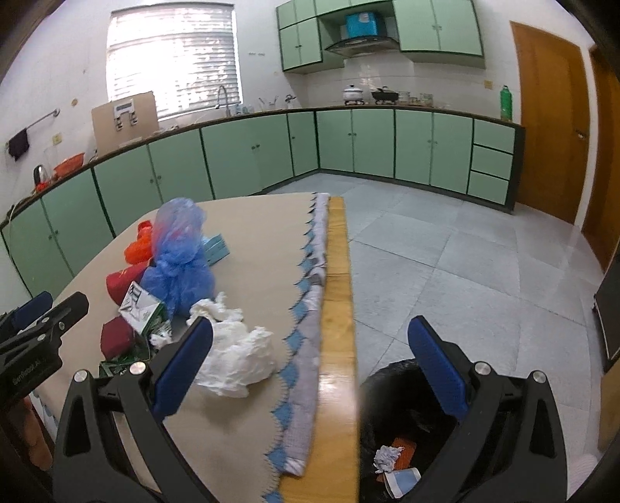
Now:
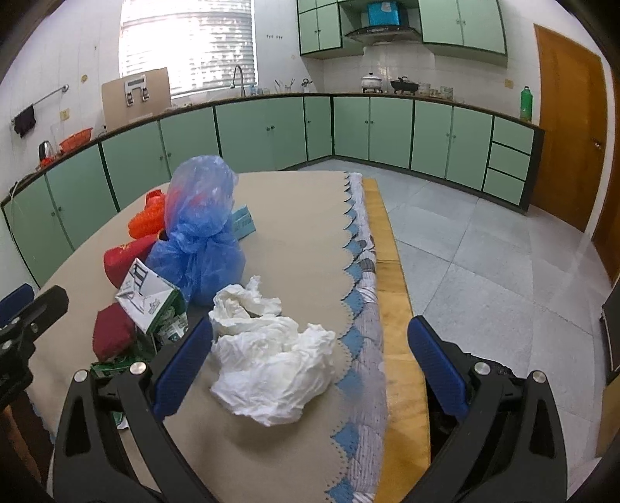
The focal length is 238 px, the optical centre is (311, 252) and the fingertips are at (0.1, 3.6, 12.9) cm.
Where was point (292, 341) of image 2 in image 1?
[239, 337]
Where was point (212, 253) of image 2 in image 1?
[189, 276]
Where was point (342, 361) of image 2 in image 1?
[284, 356]
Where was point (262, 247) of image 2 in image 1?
[234, 267]
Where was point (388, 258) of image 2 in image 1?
[339, 271]
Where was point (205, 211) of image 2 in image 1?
[181, 243]
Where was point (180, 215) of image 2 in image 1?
[163, 247]
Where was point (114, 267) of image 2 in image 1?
[115, 288]
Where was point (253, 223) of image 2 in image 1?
[227, 248]
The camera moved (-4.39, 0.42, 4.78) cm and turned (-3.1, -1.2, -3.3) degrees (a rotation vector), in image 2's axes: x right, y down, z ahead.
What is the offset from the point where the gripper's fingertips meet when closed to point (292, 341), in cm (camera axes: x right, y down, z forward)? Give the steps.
Match in image 1: (239, 337)
Lens distortion: too large to triangulate
Depth ≈ 12.1 cm
Right of the camera ≈ -1.0 cm
Down from the camera ≈ 4.7 cm
From the fingertips = (right, down, depth) − fingertips = (-1.0, 4.7, 12.1) − (0.1, 3.6, 12.9) = (-1.1, 1.1, -0.8) cm
Between the fingers? yes
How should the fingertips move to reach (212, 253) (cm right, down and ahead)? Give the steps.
Match in image 1: (189, 276)
Lens distortion: too large to triangulate
Depth ≈ 17.2 cm
Right of the camera ≈ -7.6 cm
Down from the camera ≈ 0.1 cm
From the fingertips = (right, down, depth) − fingertips = (-7.6, 0.1, 17.2) − (0.1, 3.6, 12.9) = (-7.7, -3.5, 4.3) cm
Between the fingers? no
